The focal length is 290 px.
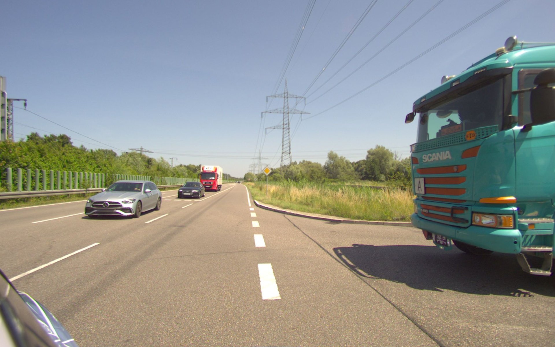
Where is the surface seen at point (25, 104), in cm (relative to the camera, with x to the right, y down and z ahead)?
(-2273, -607, 2649)

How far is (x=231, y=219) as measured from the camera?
12.0 m

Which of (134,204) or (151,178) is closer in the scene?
(134,204)

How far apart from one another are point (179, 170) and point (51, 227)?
65.2 m

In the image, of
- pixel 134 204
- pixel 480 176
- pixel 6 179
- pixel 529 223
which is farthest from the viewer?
pixel 6 179

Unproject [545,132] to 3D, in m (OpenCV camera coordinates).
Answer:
(3.45, -0.49, 3.66)

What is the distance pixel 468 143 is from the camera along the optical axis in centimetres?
416

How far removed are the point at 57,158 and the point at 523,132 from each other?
29079 mm

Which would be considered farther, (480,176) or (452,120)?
(452,120)

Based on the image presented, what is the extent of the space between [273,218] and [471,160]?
9.08m

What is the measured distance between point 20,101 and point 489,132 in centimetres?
3513

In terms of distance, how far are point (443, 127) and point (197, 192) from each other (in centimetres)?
2183

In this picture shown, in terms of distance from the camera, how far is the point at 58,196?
60.2 feet

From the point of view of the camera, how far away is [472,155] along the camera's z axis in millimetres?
4181

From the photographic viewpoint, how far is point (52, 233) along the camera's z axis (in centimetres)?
793

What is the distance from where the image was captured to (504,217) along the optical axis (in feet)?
12.8

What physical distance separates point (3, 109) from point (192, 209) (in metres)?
10.8

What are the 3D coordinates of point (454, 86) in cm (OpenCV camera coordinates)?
(283, -130, 451)

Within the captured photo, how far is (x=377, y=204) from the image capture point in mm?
13013

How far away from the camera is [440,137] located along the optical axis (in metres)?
4.79

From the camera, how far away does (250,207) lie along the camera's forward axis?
60.1 feet

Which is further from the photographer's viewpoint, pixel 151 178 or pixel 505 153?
pixel 151 178

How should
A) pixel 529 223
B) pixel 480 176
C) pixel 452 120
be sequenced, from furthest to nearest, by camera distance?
pixel 452 120 > pixel 480 176 > pixel 529 223
